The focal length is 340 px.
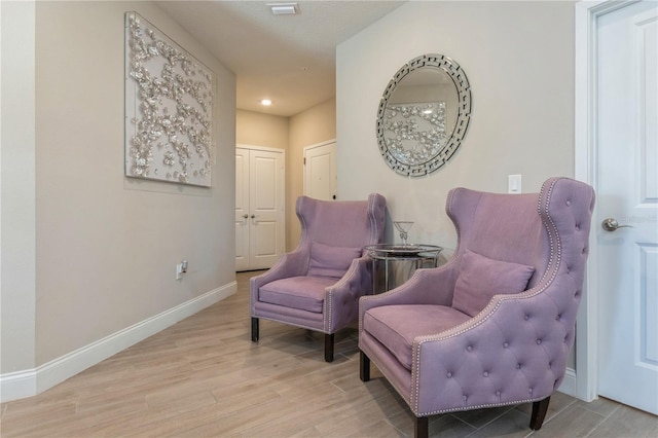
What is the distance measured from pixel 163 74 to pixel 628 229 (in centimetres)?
331

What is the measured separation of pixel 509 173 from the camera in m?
2.03

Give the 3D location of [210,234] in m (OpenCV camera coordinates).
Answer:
(-1.28, 0.17, 3.62)

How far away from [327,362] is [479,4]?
2.54 metres

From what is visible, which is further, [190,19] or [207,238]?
[207,238]

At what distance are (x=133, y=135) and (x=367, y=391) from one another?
237 cm

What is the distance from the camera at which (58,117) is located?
1.93 meters

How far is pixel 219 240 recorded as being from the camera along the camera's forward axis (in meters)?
3.81

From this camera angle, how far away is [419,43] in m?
2.60

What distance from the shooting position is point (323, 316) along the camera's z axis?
2.24 m

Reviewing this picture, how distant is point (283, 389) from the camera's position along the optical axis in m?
1.86

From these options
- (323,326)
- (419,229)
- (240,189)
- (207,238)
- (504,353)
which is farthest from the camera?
(240,189)

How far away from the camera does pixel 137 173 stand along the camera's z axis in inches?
98.9

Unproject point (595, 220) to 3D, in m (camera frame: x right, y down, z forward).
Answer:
(1.39, 0.01, 1.75)

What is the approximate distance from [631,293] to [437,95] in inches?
65.2

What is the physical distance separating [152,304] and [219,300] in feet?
3.46

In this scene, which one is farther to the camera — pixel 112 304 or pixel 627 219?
pixel 112 304

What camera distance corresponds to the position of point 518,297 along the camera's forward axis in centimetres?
135

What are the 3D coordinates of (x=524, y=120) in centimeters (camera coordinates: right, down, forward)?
(114, -57, 196)

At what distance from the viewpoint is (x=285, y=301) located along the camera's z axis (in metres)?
2.42

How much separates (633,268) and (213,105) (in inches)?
145

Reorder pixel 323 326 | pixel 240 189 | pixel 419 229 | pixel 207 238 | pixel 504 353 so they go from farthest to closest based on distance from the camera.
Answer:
1. pixel 240 189
2. pixel 207 238
3. pixel 419 229
4. pixel 323 326
5. pixel 504 353

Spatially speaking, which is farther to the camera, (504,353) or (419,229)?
(419,229)
